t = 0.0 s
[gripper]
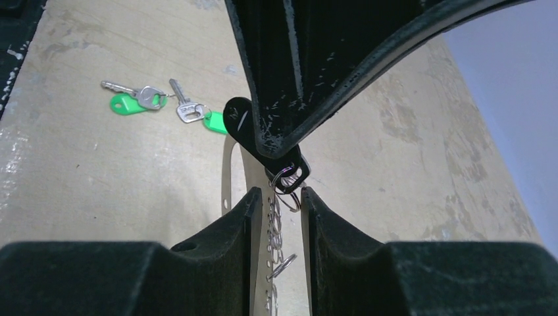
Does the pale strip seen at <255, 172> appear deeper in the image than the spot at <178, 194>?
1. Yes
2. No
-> 2. No
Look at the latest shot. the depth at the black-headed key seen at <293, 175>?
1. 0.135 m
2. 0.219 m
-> 1. 0.135 m
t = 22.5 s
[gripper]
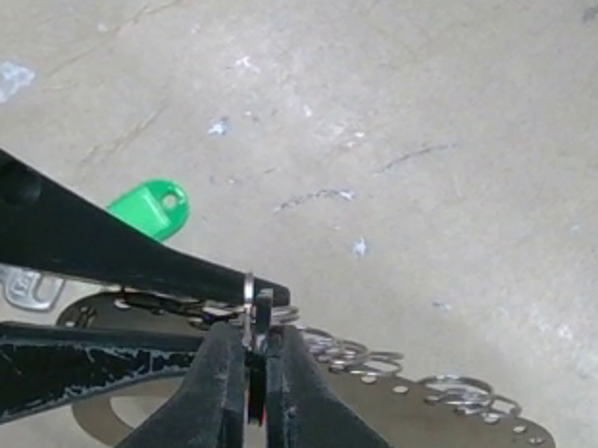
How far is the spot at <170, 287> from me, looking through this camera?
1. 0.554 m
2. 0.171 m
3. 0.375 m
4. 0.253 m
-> 2. 0.171 m
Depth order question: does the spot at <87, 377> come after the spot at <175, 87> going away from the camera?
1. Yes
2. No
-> 2. No
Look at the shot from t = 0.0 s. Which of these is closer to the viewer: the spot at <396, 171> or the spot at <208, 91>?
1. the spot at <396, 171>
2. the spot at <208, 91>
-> 2. the spot at <208, 91>
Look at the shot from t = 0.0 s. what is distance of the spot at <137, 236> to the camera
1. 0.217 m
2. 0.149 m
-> 1. 0.217 m
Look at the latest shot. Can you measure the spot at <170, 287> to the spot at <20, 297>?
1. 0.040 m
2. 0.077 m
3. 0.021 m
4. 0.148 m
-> 4. 0.148 m
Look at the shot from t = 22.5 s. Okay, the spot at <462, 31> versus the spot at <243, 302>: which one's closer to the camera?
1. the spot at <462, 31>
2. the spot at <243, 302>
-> 2. the spot at <243, 302>
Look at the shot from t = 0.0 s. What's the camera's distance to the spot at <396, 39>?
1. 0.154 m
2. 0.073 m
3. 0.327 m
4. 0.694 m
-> 2. 0.073 m
